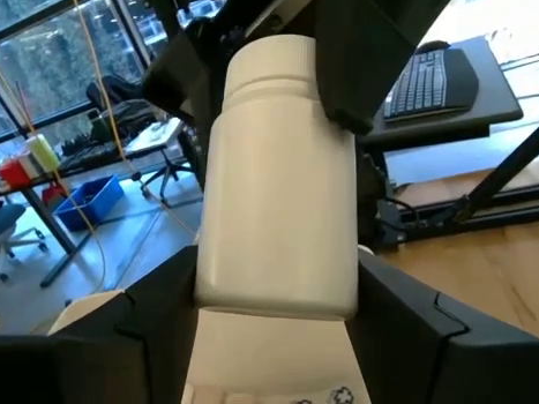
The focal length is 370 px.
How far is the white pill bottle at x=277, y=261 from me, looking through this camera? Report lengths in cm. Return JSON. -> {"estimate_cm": 8}
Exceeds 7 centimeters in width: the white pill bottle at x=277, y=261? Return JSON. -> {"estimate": false}
